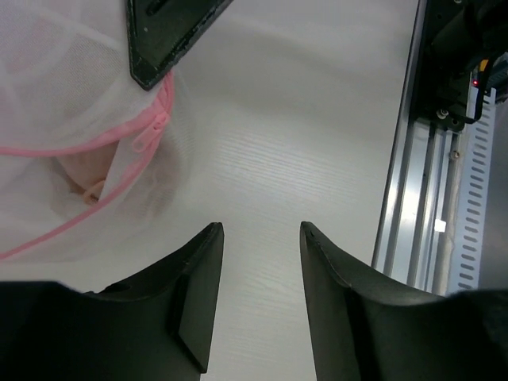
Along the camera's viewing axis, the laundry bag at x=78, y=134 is 170 mm out.
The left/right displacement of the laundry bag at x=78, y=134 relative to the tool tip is 101 mm to the left.
